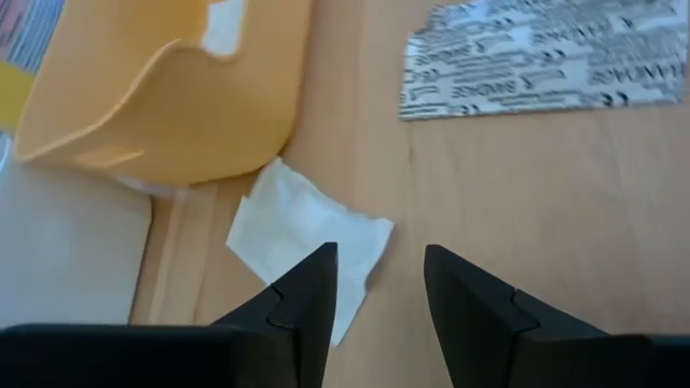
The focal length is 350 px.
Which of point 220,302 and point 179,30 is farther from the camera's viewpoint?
point 179,30

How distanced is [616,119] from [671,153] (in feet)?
0.06

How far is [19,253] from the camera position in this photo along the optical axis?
17.0 cm

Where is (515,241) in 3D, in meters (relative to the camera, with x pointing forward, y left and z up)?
(0.114, -0.055, -0.015)

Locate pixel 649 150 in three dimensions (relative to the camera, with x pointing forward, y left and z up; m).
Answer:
(0.102, -0.089, 0.014)

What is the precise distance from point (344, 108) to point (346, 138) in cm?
1.8

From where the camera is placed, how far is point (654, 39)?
108 millimetres

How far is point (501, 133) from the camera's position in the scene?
5.01 inches

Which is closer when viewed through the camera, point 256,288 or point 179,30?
point 256,288

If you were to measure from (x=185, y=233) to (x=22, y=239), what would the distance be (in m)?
0.08

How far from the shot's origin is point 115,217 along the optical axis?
0.22 metres

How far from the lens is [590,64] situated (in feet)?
0.38

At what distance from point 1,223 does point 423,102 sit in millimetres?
208

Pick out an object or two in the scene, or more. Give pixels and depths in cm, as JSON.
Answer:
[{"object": "flat white sachet", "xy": [307, 231], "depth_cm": 16.2}]

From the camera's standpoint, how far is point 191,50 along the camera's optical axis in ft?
0.38

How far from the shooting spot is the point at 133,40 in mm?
228

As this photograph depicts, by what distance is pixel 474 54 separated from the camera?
141 millimetres

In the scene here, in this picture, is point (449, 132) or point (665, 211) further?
point (449, 132)
